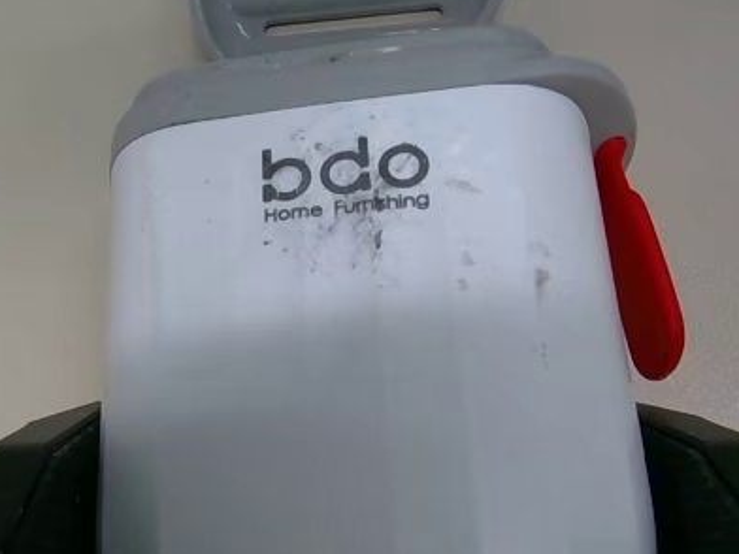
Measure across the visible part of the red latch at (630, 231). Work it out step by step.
Real size ≈ 3.2 cm
Edge pixels: (608, 142), (666, 376)
Size in the image = sqrt((666 - 608)^2 + (376 - 142)^2) = 241 px
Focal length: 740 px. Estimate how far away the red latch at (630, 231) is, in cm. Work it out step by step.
Distance from the camera = focal length * real size / size in the image = 740 * 3.2 / 241 = 9.8 cm
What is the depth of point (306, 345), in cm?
7.9
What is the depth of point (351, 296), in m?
0.080
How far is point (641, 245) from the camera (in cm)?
9.4
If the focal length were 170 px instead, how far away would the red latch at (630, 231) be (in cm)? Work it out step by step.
Distance from the camera = focal length * real size / size in the image = 170 * 3.2 / 241 = 2.3 cm
